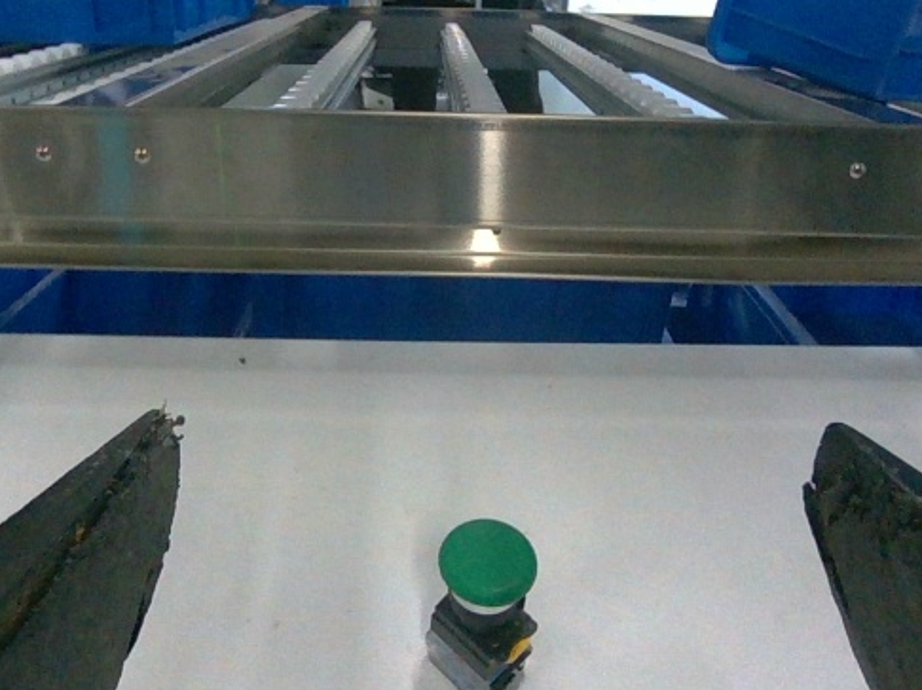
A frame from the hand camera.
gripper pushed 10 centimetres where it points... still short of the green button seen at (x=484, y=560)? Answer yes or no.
yes
